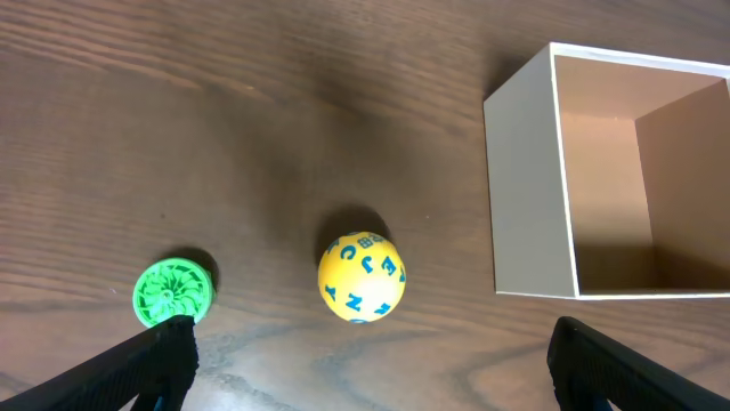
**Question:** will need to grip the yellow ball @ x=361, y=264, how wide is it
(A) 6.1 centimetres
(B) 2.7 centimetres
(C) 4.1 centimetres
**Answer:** (A) 6.1 centimetres

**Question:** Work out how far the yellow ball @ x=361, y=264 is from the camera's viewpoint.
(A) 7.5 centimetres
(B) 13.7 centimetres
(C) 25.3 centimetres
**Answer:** (C) 25.3 centimetres

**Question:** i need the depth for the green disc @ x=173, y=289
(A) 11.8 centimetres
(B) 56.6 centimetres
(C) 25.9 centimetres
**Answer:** (C) 25.9 centimetres

